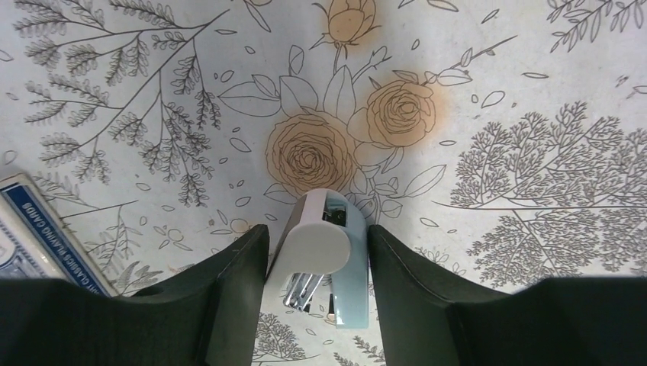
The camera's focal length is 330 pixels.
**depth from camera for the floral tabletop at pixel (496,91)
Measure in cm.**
11.9 centimetres

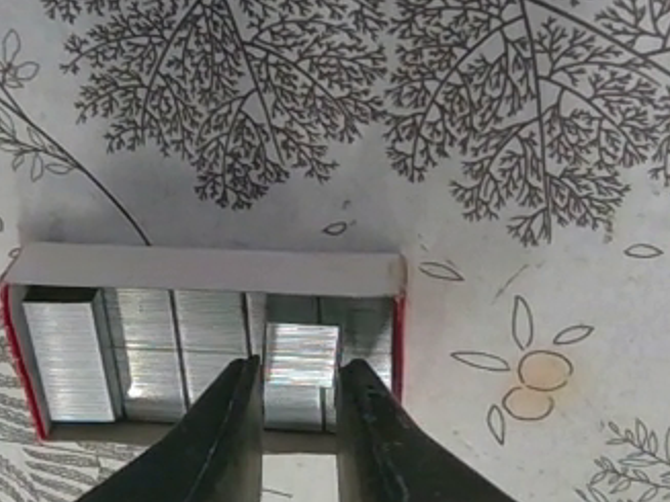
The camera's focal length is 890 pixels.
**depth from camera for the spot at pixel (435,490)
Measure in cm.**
8.8 centimetres

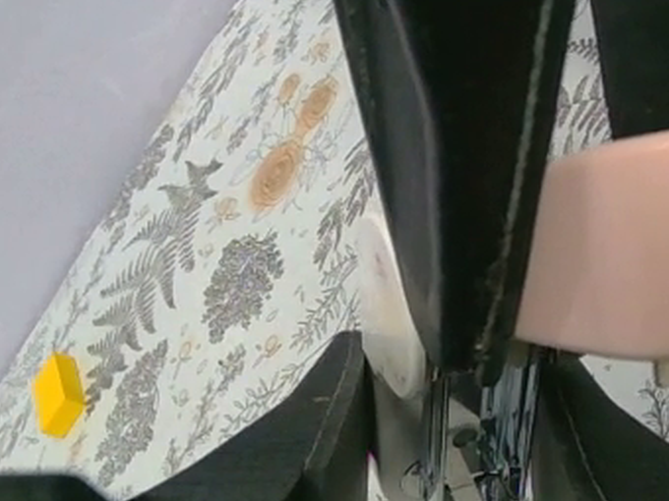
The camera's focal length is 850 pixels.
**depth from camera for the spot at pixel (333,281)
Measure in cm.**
36.0 centimetres

